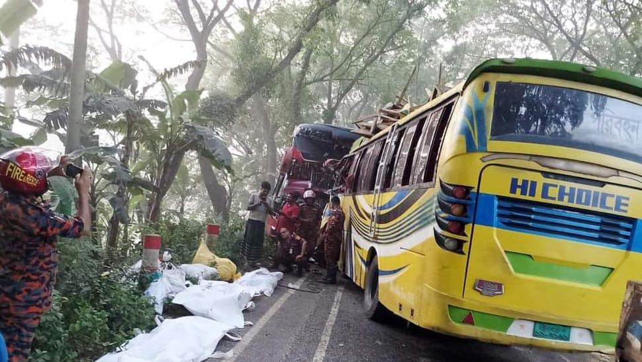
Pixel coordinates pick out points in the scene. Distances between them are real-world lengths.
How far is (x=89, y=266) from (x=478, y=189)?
159 inches

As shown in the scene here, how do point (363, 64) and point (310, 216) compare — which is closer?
point (310, 216)

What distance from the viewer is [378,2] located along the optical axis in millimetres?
19609

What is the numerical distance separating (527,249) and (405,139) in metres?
2.54

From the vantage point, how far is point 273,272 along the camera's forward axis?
8930mm

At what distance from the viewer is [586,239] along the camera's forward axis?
13.1ft

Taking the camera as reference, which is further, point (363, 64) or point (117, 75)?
point (363, 64)

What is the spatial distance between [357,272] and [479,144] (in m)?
4.09

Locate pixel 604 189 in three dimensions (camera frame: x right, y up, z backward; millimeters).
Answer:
(2302, -67, -4031)

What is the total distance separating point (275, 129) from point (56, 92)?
1442 centimetres

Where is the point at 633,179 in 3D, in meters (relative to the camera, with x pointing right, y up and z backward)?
(2.56, 0.01, -4.07)

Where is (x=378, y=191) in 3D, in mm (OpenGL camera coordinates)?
(781, -140, -6770)

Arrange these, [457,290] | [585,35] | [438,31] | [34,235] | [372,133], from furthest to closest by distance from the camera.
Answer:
[438,31], [585,35], [372,133], [457,290], [34,235]

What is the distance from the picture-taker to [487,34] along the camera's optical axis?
2536 cm

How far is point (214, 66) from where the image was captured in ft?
95.9

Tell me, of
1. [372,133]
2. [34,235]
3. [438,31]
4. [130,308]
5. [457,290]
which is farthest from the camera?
[438,31]

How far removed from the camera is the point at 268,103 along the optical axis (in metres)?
23.2

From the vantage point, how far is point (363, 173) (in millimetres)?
8328

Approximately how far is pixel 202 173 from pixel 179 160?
762 centimetres

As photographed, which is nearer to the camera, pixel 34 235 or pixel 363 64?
pixel 34 235

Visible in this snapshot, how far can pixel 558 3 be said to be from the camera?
19.8m

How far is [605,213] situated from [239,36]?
46.8 ft

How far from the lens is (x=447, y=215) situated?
412cm
